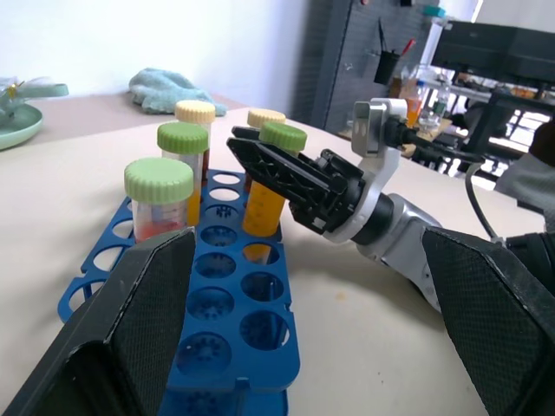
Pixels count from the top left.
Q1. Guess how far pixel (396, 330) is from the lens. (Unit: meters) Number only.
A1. 0.258

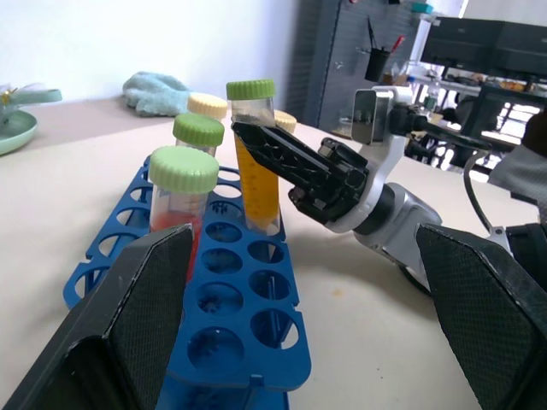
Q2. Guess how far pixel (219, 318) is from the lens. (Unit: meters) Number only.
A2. 0.179

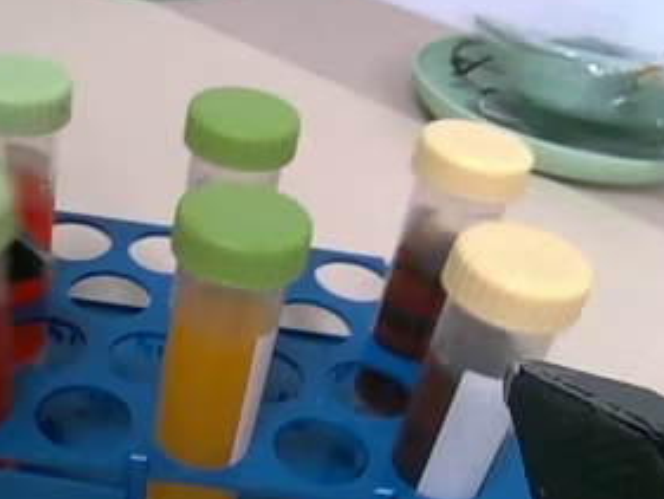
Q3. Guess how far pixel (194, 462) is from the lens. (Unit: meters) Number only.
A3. 0.246

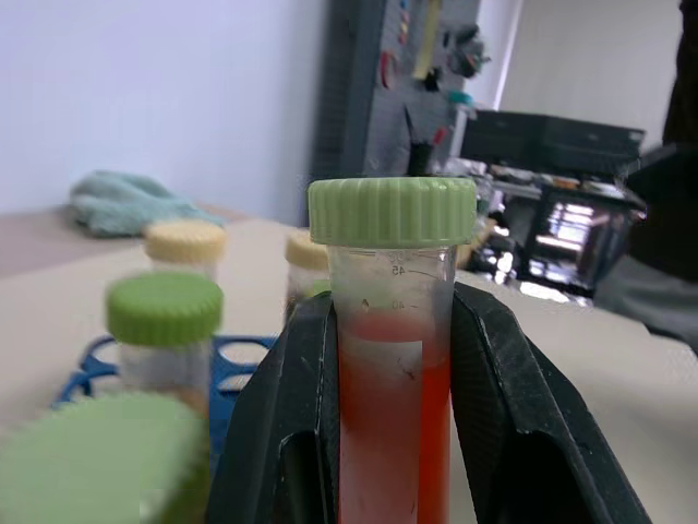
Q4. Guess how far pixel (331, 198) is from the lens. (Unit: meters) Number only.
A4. 0.079

